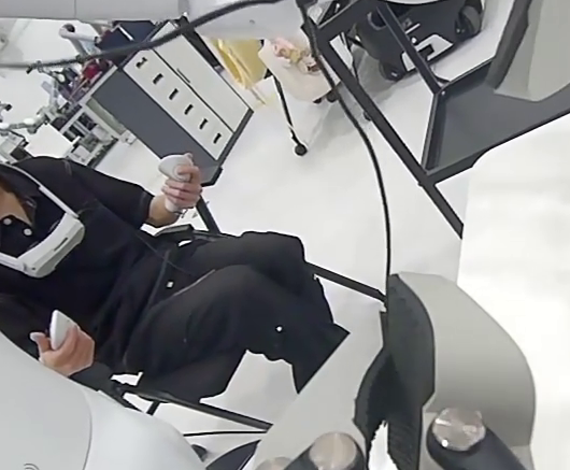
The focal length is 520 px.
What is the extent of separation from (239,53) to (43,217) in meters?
0.93

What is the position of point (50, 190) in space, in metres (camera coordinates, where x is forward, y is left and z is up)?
(1.026, 0.402, 0.069)

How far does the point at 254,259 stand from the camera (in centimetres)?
93.2

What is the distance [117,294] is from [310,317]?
0.35 meters

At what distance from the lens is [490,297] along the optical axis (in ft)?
1.34

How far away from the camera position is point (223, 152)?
2.15 m

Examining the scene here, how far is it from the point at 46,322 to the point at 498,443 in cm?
101.4

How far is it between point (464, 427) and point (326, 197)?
4.808ft

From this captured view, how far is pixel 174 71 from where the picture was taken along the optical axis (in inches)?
87.02

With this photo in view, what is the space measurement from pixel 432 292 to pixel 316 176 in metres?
1.55

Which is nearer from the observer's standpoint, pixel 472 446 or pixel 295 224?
pixel 472 446

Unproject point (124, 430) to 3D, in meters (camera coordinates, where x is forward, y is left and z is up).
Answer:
(0.447, 0.128, -0.158)

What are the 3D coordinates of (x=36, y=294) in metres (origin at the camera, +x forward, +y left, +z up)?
(0.994, 0.416, -0.107)

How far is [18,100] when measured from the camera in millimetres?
3483

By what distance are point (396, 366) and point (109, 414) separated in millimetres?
403

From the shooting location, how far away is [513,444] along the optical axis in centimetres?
8.0

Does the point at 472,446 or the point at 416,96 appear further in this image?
the point at 416,96

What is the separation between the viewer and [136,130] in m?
2.25

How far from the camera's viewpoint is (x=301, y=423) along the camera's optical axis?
0.305ft

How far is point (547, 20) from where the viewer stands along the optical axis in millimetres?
105
